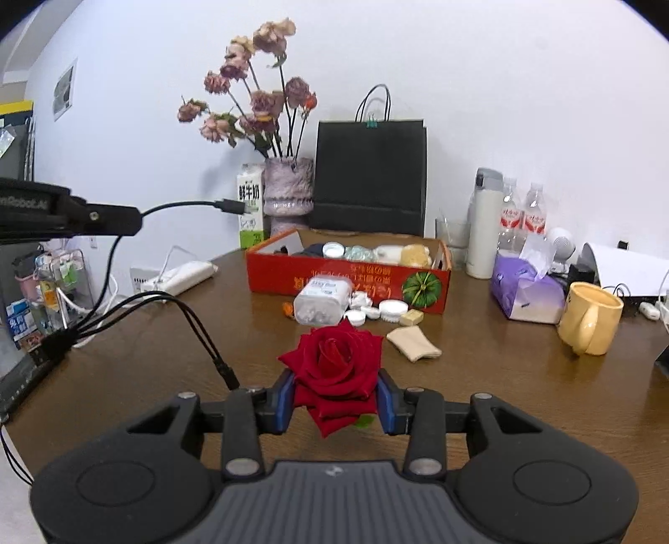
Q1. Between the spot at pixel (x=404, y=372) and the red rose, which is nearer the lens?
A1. The red rose

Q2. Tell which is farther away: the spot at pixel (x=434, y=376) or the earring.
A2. I don't see an earring.

